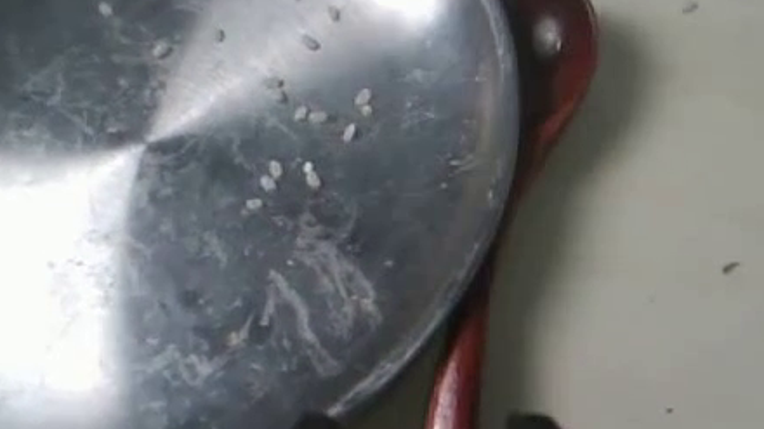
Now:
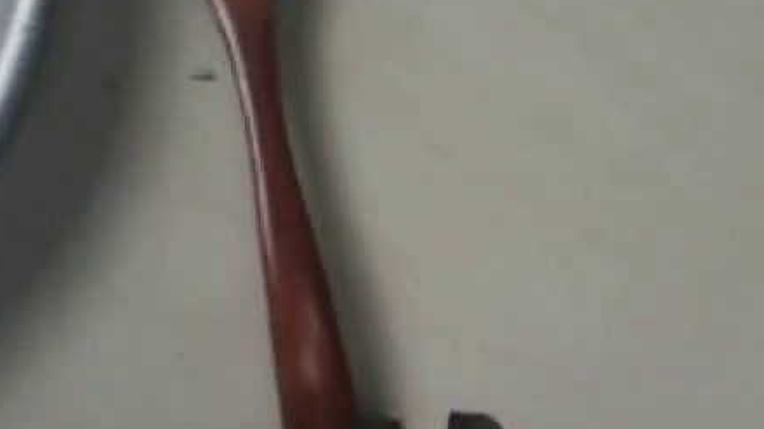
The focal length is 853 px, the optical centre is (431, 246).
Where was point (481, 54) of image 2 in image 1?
out of view
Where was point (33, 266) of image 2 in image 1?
[541, 270]
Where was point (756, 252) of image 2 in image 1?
out of view
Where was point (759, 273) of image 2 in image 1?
out of view
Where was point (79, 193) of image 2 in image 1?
[555, 216]
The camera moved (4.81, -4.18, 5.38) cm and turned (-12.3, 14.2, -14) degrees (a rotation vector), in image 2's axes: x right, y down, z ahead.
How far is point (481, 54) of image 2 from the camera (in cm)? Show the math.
In image 1: out of view, so can't triangulate
Estimated depth ≈ 17.7 cm
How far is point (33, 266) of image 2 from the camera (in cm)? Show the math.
In image 1: (541, 270)
Lens distortion: small
Without the rotation = (541, 270) rotated by (12.3, -14.2, 14) degrees = (343, 86)
Parallax in x = 343 - 33 = 310 px
Pixels from centre = 343 - 431 = -88 px
Depth = (focal length · move right - pixels from centre · move ahead) / parallax = (853 · 4.81 - (-88) · 5.38) / 310 = (4102.93 - (-473.44)) / 310 = 4576.37 / 310 = 14.8 cm
